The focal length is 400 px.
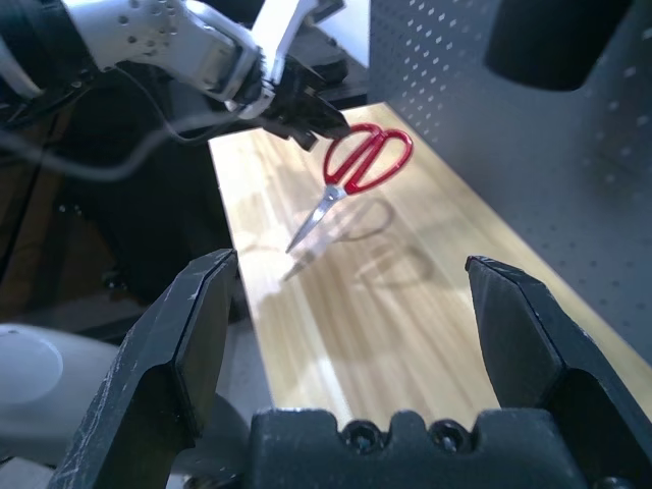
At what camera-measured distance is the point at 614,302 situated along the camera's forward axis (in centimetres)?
32.7

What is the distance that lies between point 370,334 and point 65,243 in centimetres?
136.8

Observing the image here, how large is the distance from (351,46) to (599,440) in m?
1.166

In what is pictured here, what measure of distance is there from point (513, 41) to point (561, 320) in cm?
19.3

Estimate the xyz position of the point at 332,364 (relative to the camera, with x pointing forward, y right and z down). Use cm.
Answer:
(32.8, 1.4, 9.9)

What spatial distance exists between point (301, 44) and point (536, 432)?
1.144 meters

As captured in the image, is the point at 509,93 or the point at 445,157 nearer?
the point at 509,93

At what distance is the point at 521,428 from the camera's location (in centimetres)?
6.0

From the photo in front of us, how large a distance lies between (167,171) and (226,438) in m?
0.489

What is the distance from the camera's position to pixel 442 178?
1.642 ft

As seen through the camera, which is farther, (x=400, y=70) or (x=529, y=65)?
(x=400, y=70)

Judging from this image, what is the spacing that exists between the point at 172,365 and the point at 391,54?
61.4 cm

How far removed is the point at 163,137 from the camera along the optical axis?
0.698m

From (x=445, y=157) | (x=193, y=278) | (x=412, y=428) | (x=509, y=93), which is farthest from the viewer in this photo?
(x=445, y=157)

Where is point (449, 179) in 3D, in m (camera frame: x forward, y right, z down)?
(0.498, 0.166, -0.078)

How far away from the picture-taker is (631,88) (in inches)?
10.74

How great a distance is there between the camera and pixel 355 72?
1.030 metres

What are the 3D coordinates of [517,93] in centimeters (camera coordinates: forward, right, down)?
(37.2, 18.8, -14.0)

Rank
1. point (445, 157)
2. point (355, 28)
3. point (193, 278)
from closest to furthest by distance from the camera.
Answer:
point (193, 278) → point (445, 157) → point (355, 28)

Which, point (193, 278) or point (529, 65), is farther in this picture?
point (529, 65)

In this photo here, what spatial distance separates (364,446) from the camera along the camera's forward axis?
6.0 centimetres

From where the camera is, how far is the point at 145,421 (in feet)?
0.245

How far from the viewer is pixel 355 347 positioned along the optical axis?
33.8 centimetres
